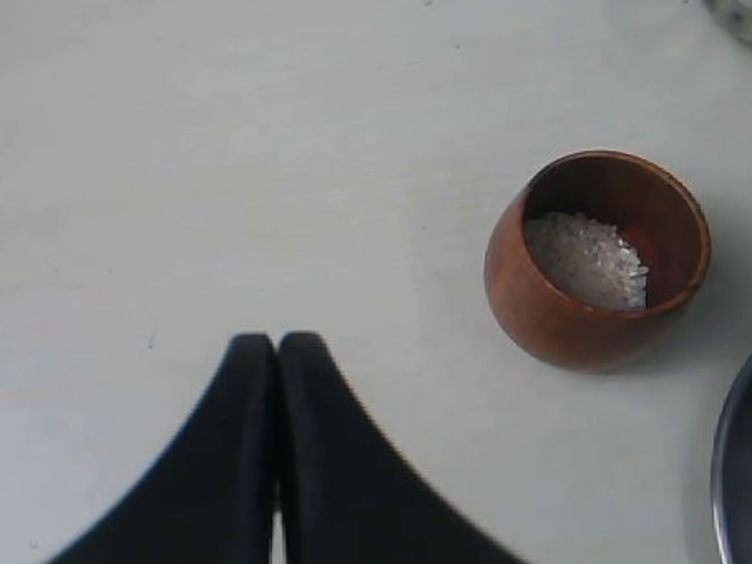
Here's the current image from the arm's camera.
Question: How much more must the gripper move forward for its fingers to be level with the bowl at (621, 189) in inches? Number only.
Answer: 8.1

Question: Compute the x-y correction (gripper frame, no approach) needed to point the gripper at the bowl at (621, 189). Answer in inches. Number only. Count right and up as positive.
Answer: (5.5, -1.9)

